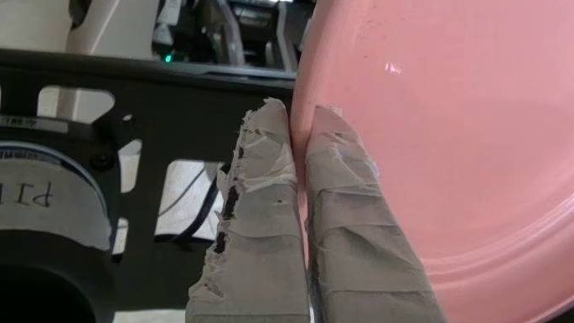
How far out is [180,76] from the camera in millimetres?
267

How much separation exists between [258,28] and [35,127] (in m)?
0.782

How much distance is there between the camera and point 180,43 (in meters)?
0.961

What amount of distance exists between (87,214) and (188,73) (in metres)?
0.086

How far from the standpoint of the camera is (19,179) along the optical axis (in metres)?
0.218

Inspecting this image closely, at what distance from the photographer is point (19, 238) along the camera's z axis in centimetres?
19.3

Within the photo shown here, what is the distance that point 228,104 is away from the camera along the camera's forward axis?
279mm

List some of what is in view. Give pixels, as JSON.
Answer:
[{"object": "plate", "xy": [534, 91]}]

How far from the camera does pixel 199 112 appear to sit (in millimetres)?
277

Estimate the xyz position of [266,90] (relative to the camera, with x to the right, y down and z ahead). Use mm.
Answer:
(-11, -37, 286)

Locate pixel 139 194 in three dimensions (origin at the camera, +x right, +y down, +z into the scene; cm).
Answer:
(-7.9, 1.8, 28.8)

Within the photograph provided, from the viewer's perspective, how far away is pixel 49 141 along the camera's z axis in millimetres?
240

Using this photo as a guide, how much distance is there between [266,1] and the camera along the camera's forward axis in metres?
0.972
